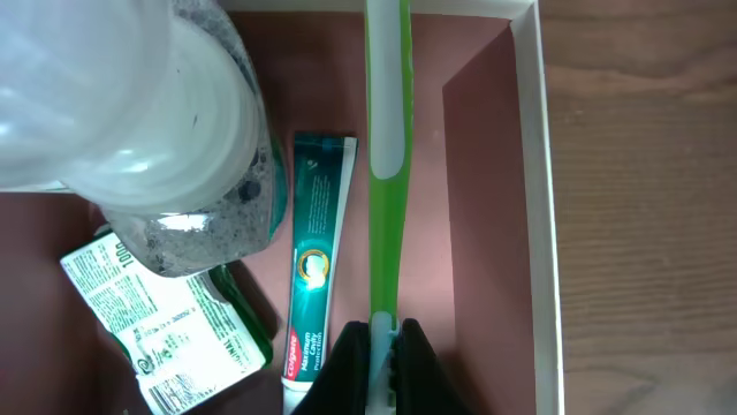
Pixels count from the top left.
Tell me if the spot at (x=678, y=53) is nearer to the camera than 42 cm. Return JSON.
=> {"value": true}
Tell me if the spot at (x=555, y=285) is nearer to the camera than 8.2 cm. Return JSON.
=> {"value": false}
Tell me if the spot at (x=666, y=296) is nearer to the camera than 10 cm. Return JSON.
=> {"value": false}
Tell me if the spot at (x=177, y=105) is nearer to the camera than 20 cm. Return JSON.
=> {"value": true}
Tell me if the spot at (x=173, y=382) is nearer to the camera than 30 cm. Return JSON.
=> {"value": true}
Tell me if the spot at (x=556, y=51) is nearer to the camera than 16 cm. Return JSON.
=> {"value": false}
